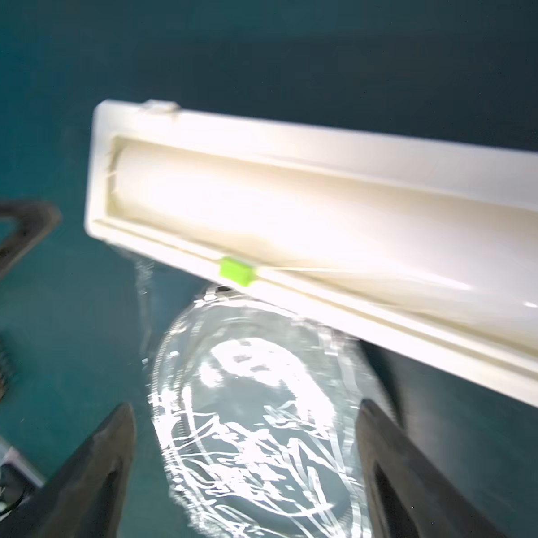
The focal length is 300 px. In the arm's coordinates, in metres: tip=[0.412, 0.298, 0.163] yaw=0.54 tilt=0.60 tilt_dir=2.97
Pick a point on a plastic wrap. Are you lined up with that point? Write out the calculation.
Plastic wrap: at (263, 382)
Spot straight below the gripper: (335, 316)
Gap right in the image ≈ -0.057 m
Gap up in the image ≈ -0.059 m
Image right, in the arm's axes = (cos(yaw), sin(yaw)) = (cos(0.54), sin(0.54)) = (0.858, 0.514)
Image up, in the arm's axes = (-sin(yaw), cos(yaw)) = (-0.514, 0.858)
Move = gap right · image right + gap up · image up = -0.057 · (0.858, 0.514) + (-0.059) · (-0.514, 0.858) = (-0.019, -0.080) m
Goal = tip + move = (0.412, 0.298) + (-0.019, -0.080) = (0.393, 0.218) m
Length of the move = √((-0.019)² + (-0.080)²) = 0.082 m
Lined up (within 0.02 m)? 0.082 ≥ 0.02, so no
